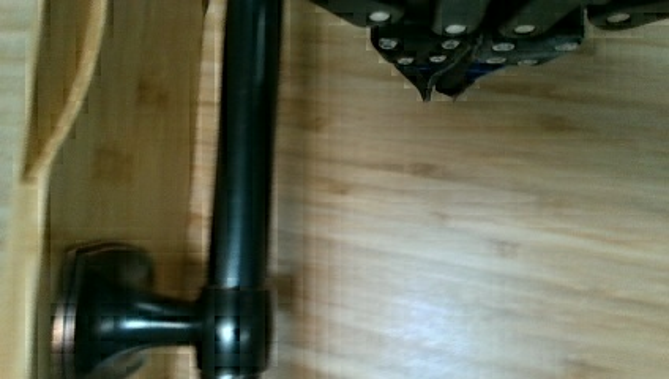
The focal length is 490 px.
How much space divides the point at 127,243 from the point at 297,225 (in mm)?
75

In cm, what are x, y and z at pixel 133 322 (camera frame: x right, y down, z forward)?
(-7.0, 4.7, 16.4)

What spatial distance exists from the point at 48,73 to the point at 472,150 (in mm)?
169

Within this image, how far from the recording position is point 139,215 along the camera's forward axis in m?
0.20

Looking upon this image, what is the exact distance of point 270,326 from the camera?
0.17 m

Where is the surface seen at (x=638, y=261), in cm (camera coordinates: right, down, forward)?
(12.3, 3.2, 20.3)

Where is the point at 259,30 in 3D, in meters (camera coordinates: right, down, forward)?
(-0.031, -0.057, 0.181)

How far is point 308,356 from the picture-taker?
8.78 inches

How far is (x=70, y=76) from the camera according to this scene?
16.8 cm

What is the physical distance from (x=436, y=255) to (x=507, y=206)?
38 mm

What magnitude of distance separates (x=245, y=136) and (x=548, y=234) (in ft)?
0.44

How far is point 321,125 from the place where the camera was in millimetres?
236

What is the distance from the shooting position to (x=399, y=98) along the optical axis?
231 millimetres

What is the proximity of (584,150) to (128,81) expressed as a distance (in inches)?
7.59

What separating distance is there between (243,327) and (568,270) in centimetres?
13.7

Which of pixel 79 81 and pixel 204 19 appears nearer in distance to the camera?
pixel 79 81

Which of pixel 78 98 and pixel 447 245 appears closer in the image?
pixel 78 98

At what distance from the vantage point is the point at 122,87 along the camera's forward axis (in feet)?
0.62

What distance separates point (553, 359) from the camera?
8.03 inches

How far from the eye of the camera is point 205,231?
24.0 cm
